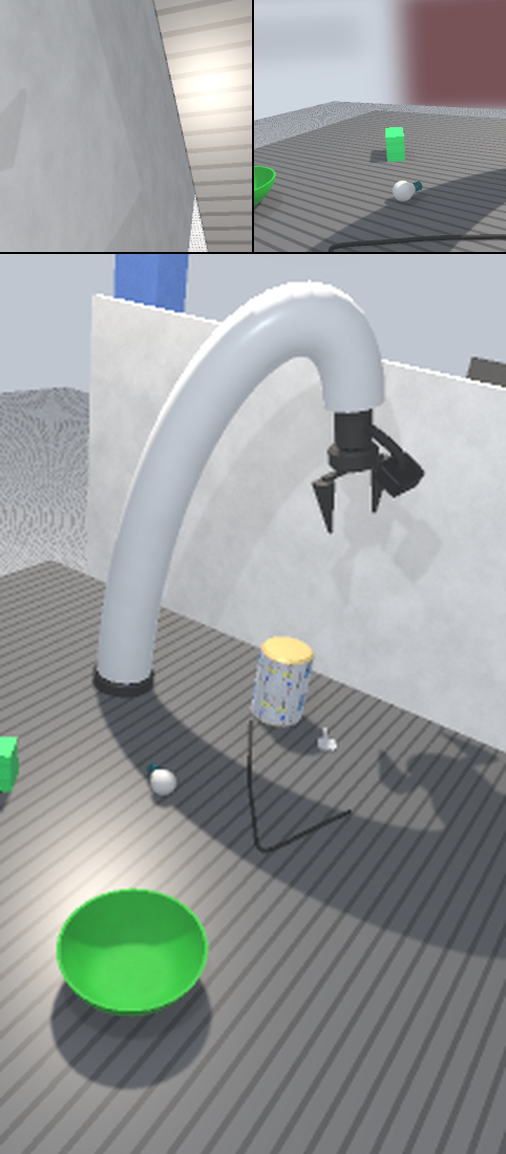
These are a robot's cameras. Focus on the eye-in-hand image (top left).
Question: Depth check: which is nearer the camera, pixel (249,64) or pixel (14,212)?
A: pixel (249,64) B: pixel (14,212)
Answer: B

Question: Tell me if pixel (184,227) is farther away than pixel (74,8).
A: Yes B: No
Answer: A

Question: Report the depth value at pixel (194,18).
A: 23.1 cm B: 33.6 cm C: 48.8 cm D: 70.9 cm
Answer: B

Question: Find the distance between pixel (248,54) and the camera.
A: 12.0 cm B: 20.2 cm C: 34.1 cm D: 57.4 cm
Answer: C

